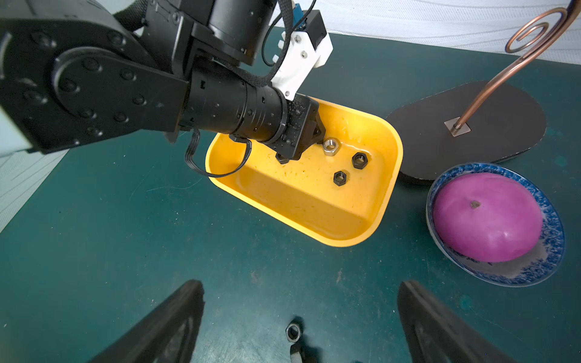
hand lateral shift for the yellow box at (314, 213) ... 3 centimetres right.
jaw tips to the yellow box at (314, 213) forward along the tool axis ... 18 centimetres.
